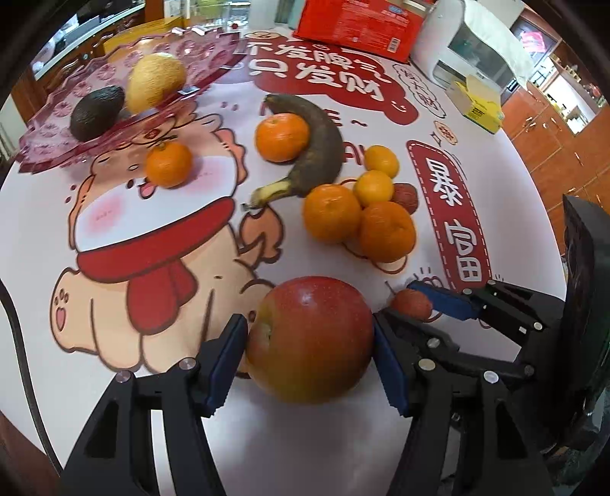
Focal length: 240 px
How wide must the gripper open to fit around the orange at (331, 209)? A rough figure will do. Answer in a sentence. The physical width of the orange at (331, 209) comes out to 40mm.
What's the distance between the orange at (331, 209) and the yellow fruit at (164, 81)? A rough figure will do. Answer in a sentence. Going straight from the orange at (331, 209) to the yellow fruit at (164, 81) covers 189mm.
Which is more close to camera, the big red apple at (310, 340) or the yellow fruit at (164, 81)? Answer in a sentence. Of the big red apple at (310, 340) and the yellow fruit at (164, 81), the lower depth value goes to the big red apple.
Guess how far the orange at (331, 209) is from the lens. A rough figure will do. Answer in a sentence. The distance between the camera and the orange at (331, 209) comes out to 147mm.
